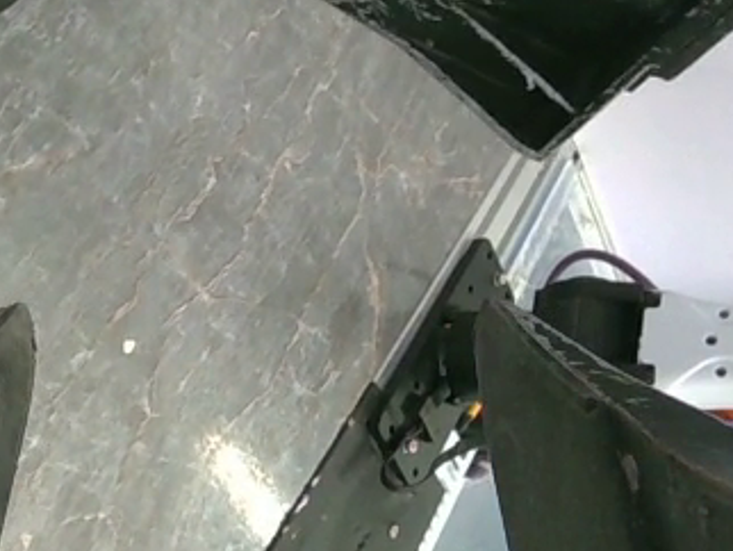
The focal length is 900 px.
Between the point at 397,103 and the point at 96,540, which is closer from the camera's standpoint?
the point at 96,540

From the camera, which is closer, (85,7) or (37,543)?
(37,543)

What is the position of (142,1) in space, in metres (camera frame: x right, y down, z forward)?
(-0.115, -0.140, 0.438)

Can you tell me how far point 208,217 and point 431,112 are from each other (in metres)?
0.25

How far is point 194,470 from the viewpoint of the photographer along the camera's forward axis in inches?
18.07

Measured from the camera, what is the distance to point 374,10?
0.804 ft

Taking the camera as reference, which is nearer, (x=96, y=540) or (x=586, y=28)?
(x=586, y=28)

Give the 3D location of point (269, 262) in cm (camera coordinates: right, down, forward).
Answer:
(-5.6, -0.7, 51.2)

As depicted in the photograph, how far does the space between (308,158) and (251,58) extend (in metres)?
0.07

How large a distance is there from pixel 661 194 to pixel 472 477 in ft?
1.15

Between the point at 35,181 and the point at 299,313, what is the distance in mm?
193

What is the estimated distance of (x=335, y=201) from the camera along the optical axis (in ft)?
1.85

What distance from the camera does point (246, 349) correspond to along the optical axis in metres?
0.49

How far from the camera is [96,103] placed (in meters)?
0.41

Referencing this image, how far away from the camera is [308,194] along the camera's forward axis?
0.54m

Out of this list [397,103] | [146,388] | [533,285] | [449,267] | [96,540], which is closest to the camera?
[96,540]

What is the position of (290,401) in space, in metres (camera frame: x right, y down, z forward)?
(-0.045, 0.072, 0.520)

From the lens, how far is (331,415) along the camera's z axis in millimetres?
552

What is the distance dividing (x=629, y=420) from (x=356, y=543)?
488 millimetres

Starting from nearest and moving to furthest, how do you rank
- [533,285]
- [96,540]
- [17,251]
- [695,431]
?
[695,431] → [17,251] → [96,540] → [533,285]

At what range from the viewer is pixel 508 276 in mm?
742

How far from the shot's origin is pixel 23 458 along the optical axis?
37.7 cm

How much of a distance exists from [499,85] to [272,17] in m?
0.30
